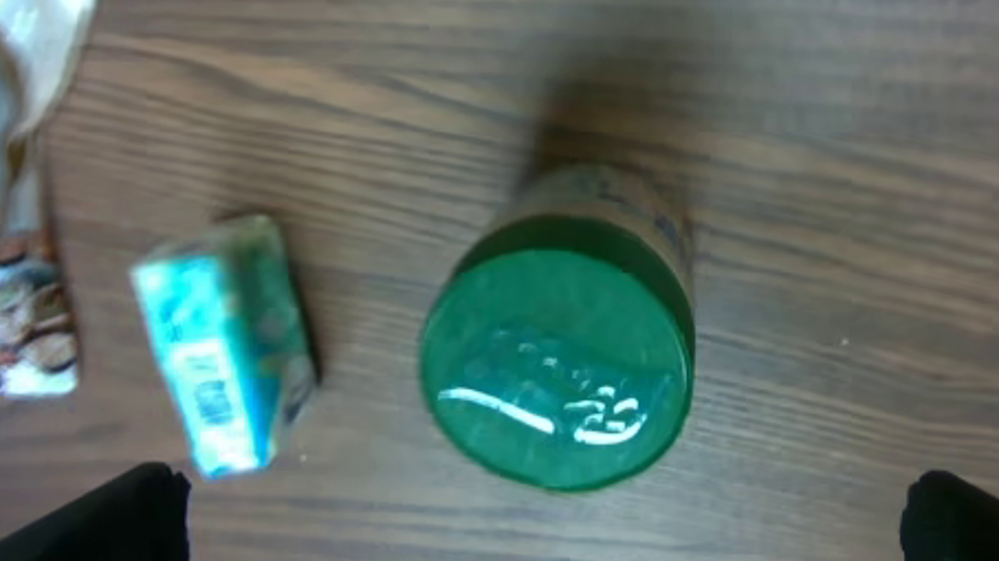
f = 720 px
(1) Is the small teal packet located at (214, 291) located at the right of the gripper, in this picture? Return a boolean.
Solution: False
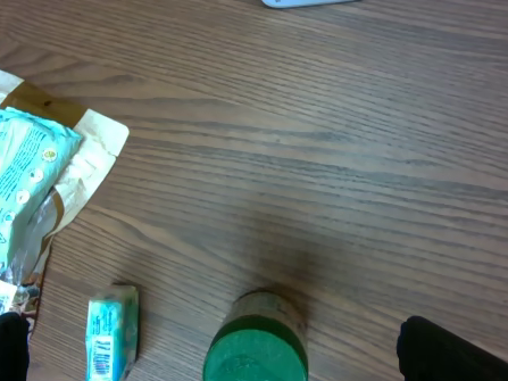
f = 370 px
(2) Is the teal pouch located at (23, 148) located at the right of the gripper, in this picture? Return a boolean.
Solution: False
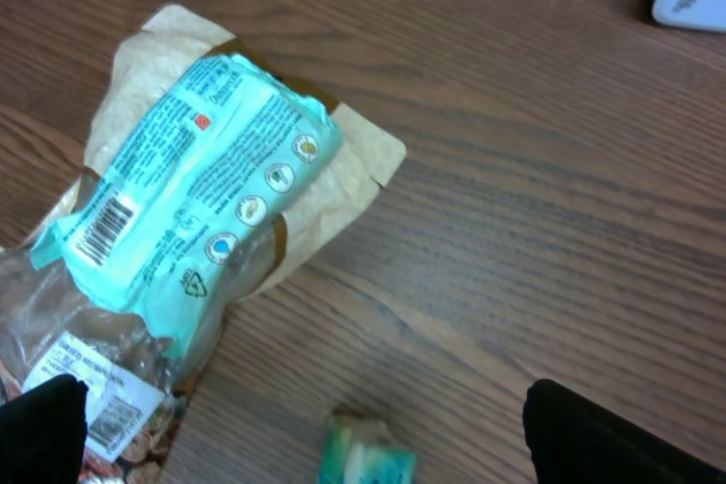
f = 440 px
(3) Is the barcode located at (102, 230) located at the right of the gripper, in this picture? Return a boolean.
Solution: False
